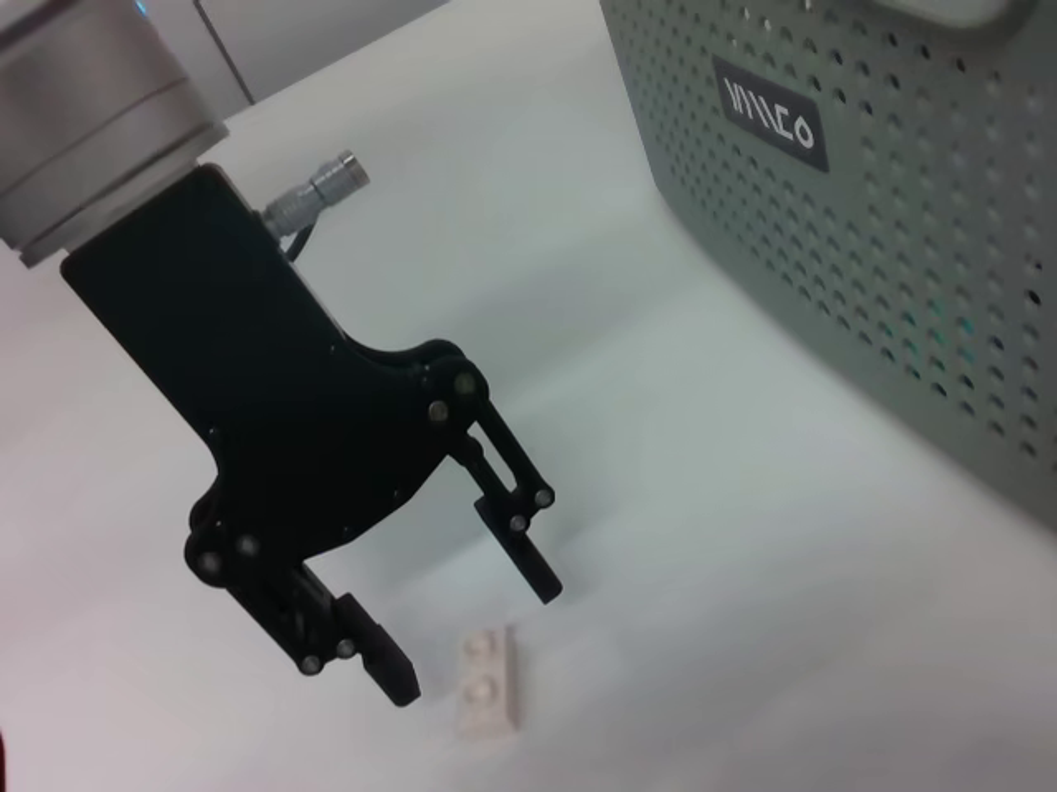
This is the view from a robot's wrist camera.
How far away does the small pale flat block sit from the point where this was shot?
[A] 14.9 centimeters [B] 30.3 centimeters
B
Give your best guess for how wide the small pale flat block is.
1.9 centimeters.
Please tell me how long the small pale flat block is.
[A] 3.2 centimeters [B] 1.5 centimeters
A
